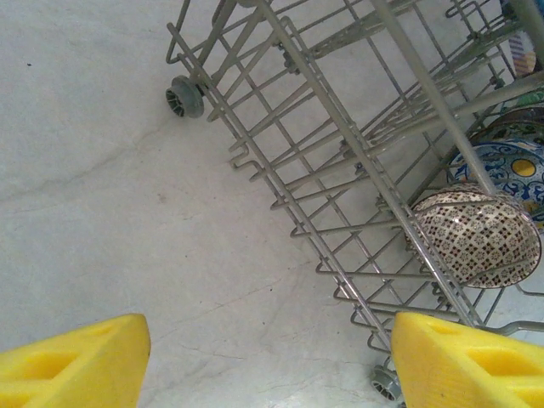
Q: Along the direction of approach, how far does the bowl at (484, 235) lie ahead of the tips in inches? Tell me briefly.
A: Close to 8.0 inches.
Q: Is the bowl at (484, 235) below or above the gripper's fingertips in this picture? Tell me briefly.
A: In the picture, the bowl at (484, 235) is above the gripper's fingertips.
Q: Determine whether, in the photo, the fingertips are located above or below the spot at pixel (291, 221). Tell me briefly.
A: The fingertips appear below the spot at pixel (291, 221) in the photo.
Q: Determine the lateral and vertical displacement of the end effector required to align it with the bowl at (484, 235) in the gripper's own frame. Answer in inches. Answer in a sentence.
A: It's 8.2 inches to the right and 3.6 inches down in the gripper's frame.
